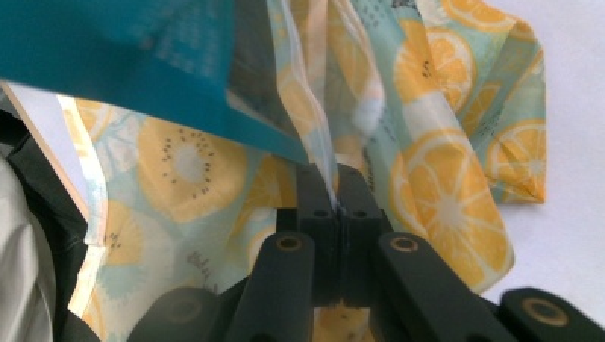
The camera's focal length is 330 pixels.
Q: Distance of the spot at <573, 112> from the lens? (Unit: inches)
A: 7.6 in
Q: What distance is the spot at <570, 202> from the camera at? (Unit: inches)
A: 7.5 in
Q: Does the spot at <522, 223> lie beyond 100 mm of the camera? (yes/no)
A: Yes
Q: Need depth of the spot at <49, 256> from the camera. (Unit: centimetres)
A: 37.1 cm
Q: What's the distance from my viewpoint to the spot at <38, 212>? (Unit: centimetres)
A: 40.6 cm
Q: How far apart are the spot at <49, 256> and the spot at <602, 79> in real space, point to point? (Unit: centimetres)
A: 52.0 cm
